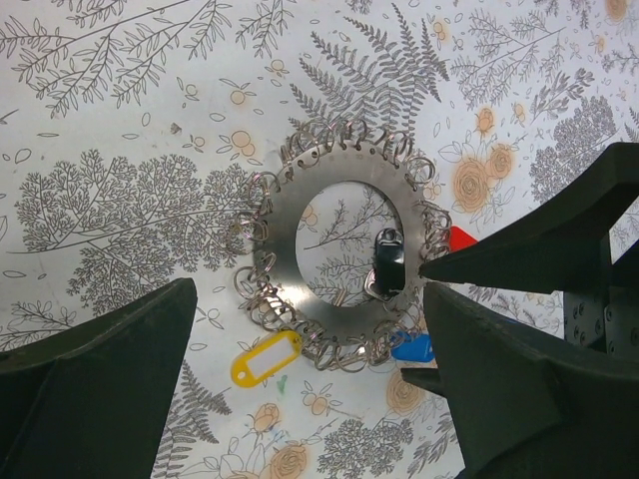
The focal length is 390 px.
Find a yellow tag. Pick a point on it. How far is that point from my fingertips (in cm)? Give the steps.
Where the fingertips would meet: pixel (308, 290), depth ≈ 14.9 cm
Yellow tag: pixel (281, 348), depth ≈ 24.9 cm
Ahead = object depth - fingertip depth = 24.9 - 14.9 = 10.0 cm
Right of the fingertips ≈ -1.8 cm
Down from the fingertips ≈ 4.9 cm
Distance = √(ahead² + right² + down²) = √(10.0² + (-1.8)² + 4.9²) = 11.3 cm
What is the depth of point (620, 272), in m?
0.17
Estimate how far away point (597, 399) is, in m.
0.06
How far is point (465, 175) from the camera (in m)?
0.32
